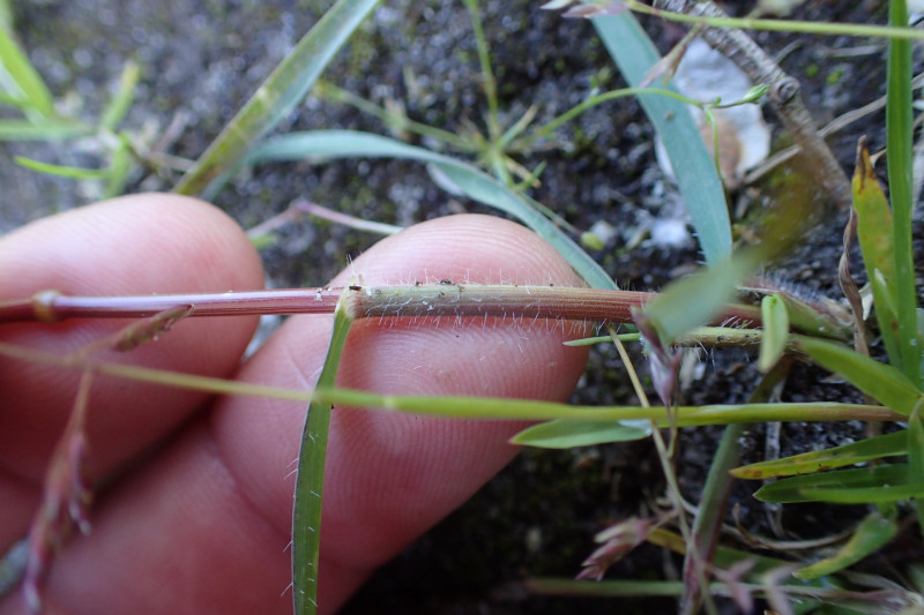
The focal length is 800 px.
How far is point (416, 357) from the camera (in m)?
0.055
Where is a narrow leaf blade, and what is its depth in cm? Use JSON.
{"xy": [673, 134], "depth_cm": 5.5}
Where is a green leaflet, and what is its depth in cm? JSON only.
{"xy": [580, 433], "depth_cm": 4.6}
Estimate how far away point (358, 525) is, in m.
0.064
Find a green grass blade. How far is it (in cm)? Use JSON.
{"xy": [448, 169], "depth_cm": 6.0}
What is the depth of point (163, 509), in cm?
7.1
